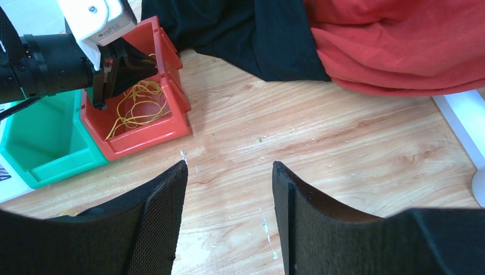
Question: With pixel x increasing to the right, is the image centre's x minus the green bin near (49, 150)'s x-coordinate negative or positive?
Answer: positive

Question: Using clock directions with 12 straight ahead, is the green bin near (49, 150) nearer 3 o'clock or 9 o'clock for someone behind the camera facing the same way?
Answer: 9 o'clock

